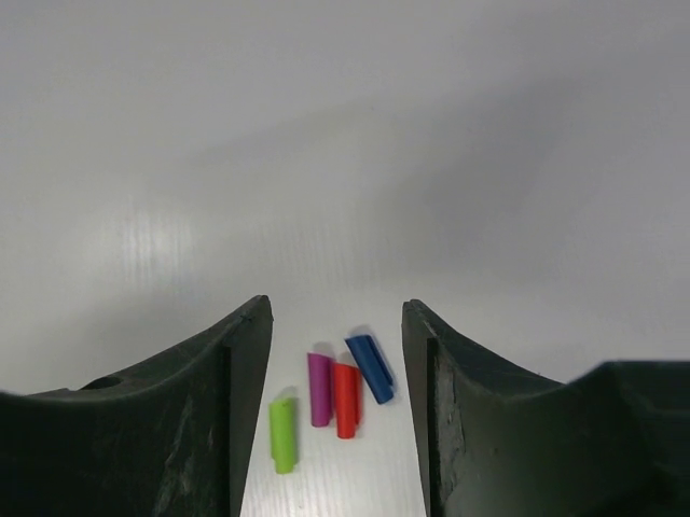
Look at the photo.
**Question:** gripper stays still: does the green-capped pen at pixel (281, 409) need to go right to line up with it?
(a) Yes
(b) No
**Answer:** a

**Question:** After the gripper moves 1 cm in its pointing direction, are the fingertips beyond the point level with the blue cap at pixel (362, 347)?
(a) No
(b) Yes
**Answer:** a

